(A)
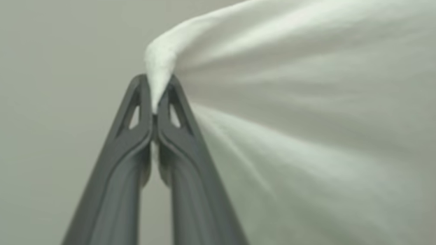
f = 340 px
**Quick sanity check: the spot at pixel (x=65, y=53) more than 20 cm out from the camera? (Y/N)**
Y

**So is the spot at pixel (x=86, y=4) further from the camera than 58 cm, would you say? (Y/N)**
N

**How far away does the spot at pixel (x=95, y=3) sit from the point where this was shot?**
I'd say 23.7 cm.

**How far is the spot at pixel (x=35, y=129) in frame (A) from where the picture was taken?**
Estimated at 27.3 cm.

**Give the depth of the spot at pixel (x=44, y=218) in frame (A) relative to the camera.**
Looks like 31.3 cm.

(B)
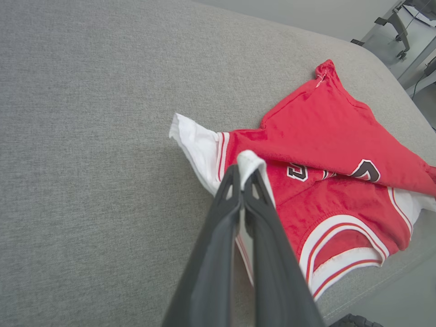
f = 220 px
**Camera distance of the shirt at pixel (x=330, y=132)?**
The depth is 29.5 cm.

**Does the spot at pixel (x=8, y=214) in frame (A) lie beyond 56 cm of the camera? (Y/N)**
N

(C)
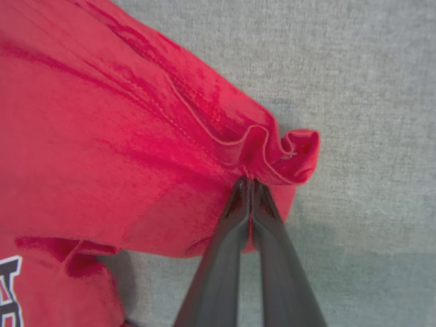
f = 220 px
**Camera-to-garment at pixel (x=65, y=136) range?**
Around 10.5 cm.

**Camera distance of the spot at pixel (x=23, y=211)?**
I'd say 10.9 cm.

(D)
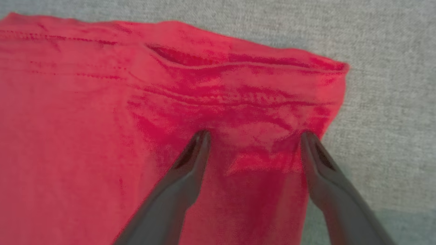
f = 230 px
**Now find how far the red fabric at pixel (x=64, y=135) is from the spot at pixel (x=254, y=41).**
About 10.8 cm, straight-line.

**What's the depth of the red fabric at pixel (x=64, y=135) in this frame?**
Around 12.6 cm.

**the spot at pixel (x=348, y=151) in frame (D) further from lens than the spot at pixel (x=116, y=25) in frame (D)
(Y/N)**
N

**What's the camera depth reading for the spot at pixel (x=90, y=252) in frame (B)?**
The spot at pixel (x=90, y=252) in frame (B) sits about 16.7 cm away.

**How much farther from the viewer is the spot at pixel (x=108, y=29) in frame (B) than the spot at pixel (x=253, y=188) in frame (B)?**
About 16.8 cm further away.

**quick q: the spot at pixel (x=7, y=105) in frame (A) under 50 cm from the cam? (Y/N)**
Y

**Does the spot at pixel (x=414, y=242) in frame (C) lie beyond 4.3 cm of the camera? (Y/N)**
Y

